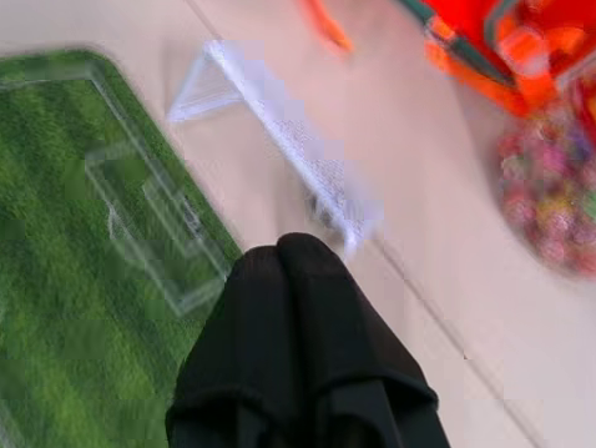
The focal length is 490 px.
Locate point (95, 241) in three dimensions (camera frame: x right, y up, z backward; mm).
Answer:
(-86, -7, -202)

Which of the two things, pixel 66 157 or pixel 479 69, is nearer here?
pixel 66 157

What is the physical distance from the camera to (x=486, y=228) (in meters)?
0.357

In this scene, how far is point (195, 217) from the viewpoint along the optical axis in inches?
9.26

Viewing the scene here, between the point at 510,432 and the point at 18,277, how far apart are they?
25.6 centimetres

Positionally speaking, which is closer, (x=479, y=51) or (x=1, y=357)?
(x=1, y=357)

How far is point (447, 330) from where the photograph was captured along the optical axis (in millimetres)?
286

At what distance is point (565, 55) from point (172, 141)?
0.375m

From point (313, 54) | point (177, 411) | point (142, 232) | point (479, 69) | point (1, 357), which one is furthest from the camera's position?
point (479, 69)

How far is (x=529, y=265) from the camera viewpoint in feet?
1.183

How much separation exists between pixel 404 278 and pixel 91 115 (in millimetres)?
190

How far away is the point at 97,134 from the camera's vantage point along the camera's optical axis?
22.7 centimetres

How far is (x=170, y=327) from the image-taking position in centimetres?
20.2

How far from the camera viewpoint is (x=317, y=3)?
37.5 centimetres

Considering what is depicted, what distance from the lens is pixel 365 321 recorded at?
68 mm

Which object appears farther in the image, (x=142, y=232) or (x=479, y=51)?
(x=479, y=51)

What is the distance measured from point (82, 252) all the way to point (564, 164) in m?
0.318

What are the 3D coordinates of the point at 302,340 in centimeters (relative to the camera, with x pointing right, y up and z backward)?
(0.0, -1.6, -6.7)

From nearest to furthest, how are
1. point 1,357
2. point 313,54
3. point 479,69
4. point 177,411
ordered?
point 177,411, point 1,357, point 313,54, point 479,69

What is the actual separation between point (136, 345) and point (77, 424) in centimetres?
3.6

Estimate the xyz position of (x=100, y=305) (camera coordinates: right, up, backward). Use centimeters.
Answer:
(-7.9, -3.2, -19.1)

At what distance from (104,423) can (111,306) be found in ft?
0.147

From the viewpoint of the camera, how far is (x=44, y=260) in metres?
0.186
